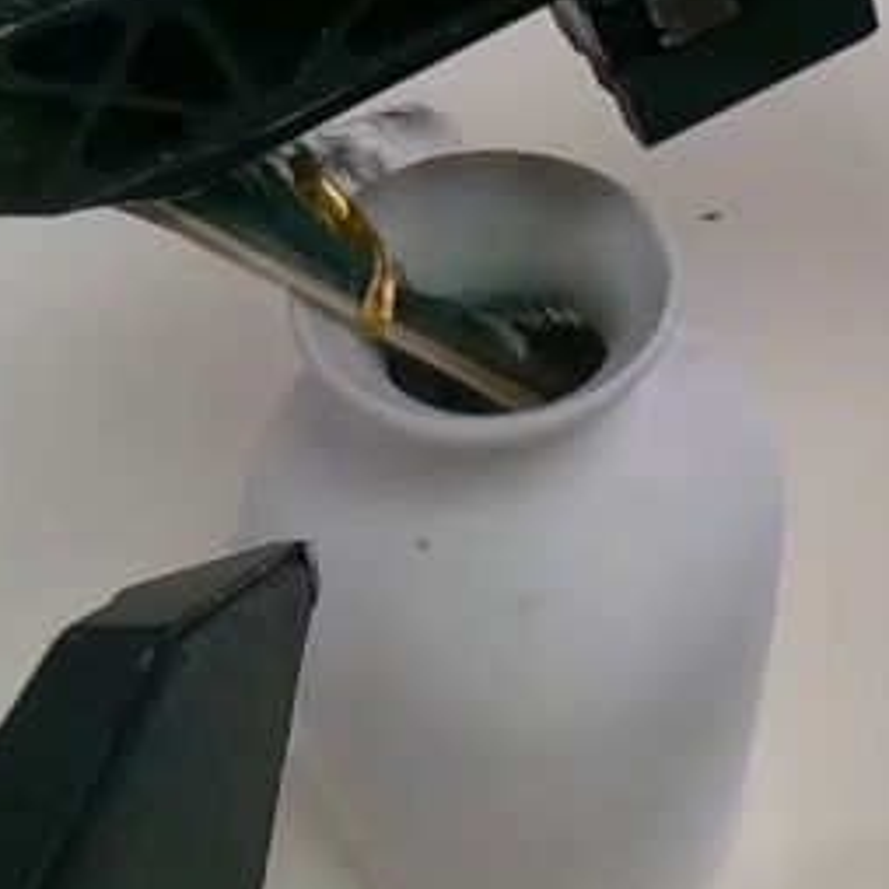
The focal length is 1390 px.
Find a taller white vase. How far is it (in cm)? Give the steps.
Location: (547, 582)
Edge pixels: (249, 522), (775, 601)
Size in the image = sqrt((775 - 249)^2 + (601 - 522)^2) = 532 px
Actual size: about 7.1 cm
Depth = focal length * actual size / size in the image = 1390 * 7.1 / 532 = 18.6 cm
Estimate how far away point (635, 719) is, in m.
0.184
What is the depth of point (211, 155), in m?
0.118
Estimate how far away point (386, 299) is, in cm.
15.2
